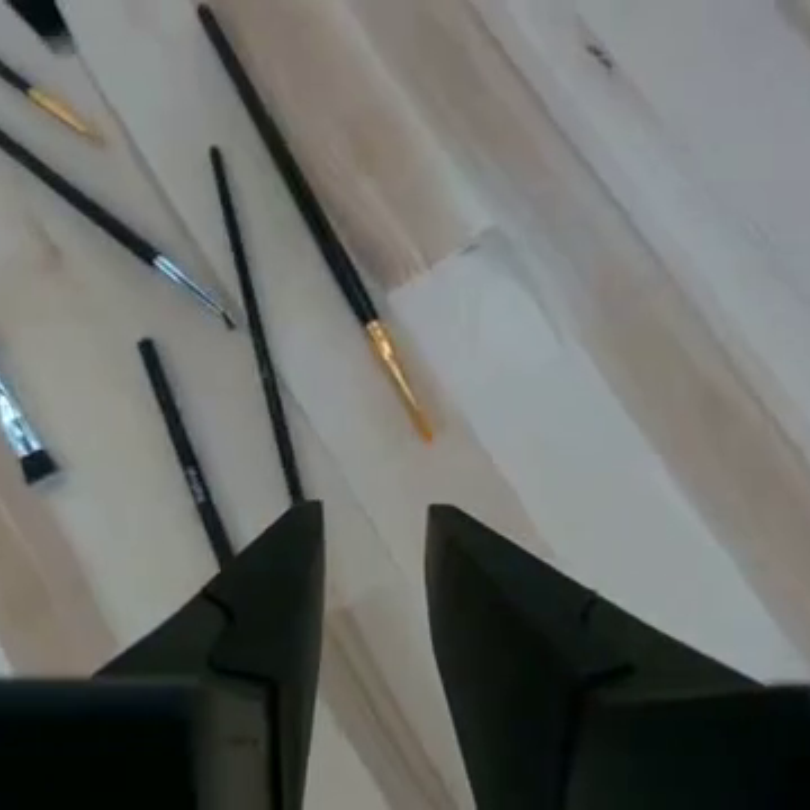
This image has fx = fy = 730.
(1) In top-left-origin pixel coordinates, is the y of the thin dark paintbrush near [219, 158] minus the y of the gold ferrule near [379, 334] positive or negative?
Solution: Negative
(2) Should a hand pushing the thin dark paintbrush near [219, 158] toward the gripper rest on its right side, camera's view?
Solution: No
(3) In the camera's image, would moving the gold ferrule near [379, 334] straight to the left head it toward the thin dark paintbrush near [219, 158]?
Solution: Yes
